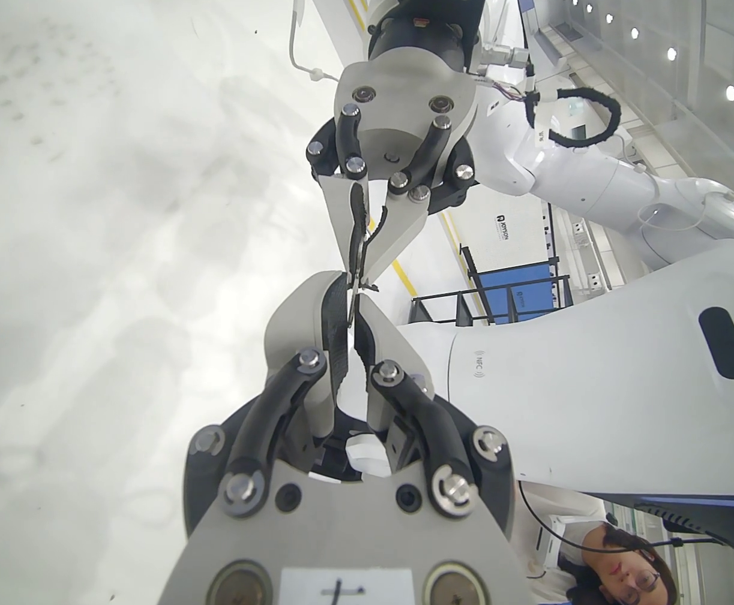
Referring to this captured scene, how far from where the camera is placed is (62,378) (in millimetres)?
165

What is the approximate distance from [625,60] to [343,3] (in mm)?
5873

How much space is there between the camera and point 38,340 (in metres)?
0.156

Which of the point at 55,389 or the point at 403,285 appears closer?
the point at 55,389

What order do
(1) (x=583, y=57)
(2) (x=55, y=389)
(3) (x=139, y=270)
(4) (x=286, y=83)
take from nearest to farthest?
(2) (x=55, y=389) → (3) (x=139, y=270) → (4) (x=286, y=83) → (1) (x=583, y=57)

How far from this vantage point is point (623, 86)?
5.027m

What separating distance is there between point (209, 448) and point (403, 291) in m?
2.468

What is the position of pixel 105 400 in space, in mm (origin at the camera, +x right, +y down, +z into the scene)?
(-183, 69, 185)

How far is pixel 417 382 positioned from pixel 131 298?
228 millimetres

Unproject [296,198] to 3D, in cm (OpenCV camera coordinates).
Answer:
(-9.8, -14.4, 39.1)

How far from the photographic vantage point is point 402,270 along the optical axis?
8.404ft

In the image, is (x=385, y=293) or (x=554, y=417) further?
(x=385, y=293)

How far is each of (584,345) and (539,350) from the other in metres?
0.047

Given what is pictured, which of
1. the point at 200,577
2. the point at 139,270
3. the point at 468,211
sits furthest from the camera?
the point at 468,211

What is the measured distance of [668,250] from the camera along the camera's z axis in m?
0.366

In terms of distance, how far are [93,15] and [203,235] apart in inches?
7.47

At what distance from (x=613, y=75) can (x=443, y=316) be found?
6.038 meters

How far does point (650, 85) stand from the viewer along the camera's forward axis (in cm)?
464.4

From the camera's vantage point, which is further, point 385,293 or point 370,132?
point 385,293

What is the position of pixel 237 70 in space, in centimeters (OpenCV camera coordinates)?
(-15.2, -27.3, 31.5)

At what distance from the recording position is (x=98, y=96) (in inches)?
7.44

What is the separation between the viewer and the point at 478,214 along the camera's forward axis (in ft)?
12.768

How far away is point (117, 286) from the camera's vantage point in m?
0.197
